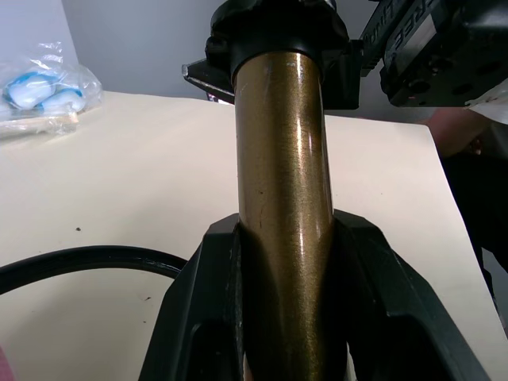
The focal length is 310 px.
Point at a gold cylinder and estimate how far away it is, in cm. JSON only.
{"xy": [284, 196], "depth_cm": 7.7}
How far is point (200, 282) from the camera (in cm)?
6.3
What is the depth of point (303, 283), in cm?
7.1
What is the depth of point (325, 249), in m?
0.076
